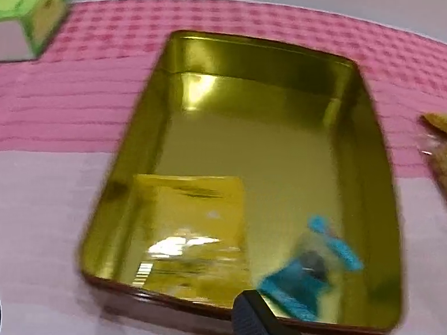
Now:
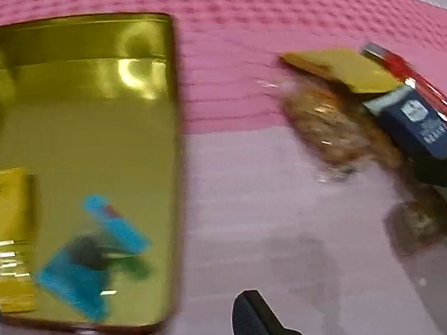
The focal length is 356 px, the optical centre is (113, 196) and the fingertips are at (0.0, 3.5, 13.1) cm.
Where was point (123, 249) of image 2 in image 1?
[342, 266]
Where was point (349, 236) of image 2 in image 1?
out of view
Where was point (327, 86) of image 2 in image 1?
out of view
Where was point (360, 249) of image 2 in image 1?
out of view
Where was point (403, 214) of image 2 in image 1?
out of view
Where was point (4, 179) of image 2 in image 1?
[221, 185]
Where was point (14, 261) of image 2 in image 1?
[234, 266]
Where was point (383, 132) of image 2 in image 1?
out of view
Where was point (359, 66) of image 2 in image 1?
out of view
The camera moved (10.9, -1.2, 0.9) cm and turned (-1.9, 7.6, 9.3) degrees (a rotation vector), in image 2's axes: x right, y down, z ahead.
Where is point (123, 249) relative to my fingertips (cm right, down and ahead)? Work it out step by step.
Same point in image 1: (342, 266)
Lens distortion: too large to triangulate
Depth ≈ 18.2 cm
Right of the camera = (x − centre x) × depth ÷ focal length = (123 − 113) × 18.2 ÷ 356 = 0.5 cm
Down from the camera = (y − centre y) × depth ÷ focal length = (249 − 196) × 18.2 ÷ 356 = 2.7 cm
From the fingertips = (right, down, depth) − fingertips = (0.5, 2.7, 18.2) − (0.0, 3.5, 13.1) = (0.5, -0.8, 5.1) cm
If I closed now, would that point be between the fingertips? no
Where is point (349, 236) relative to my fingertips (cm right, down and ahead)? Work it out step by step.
Same point in image 1: out of view, so can't triangulate
Depth ≈ 18.7 cm
Right of the camera ≈ 14.8 cm
Down from the camera ≈ 2.5 cm
From the fingertips = (right, down, depth) − fingertips = (14.8, 2.5, 18.7) − (0.0, 3.5, 13.1) = (14.8, -1.0, 5.6) cm
If I closed now, would that point be between the fingertips? no
